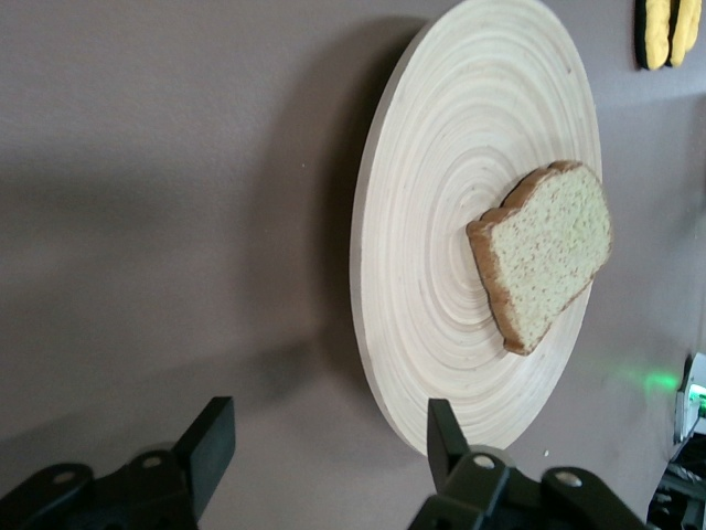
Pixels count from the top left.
From this vantage point, how far off is pixel (322, 279)? Reply in plain English. Answer: That's 23.4 cm.
Give me the range from the camera to the plate at (442, 221). Reply in plain English. Answer: Somewhere near 28.2 cm.
For pixel (384, 134) and the bread at (545, 254), whose distance to the camera is larger? Reply in plain English. Answer: That would be the bread at (545, 254).
pixel (167, 95) or pixel (496, 347) nearer to camera
Reply in plain English. Answer: Pixel (167, 95) is nearer.
From this vantage point, how far off is pixel (41, 349)? Reply in plain English. Answer: Close to 14.9 cm.
What distance separates pixel (276, 431) from the camera? Reply in plain English. Answer: It's 22.4 cm away.
Along the viewing direction, how far away is pixel (445, 239)? Reply in plain English. Answer: 28.7 cm or so.
